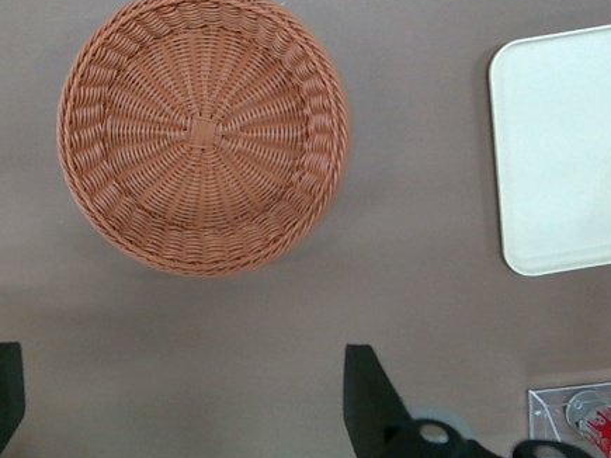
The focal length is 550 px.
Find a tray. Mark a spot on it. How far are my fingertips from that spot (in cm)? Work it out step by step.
Where the fingertips would meet: pixel (188, 351), depth ≈ 16.3 cm
Tray: pixel (563, 156), depth ≈ 60.0 cm
Ahead = object depth − fingertip depth = 60.0 − 16.3 = 43.7 cm
Right of the fingertips ≈ 38.4 cm
Down from the fingertips ≈ -7.5 cm
Straight-line distance = √(ahead² + right² + down²) = √(43.7² + 38.4² + (-7.5)²) = 58.7 cm
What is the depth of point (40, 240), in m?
0.623
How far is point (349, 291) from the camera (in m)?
0.632
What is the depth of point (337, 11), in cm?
57.7
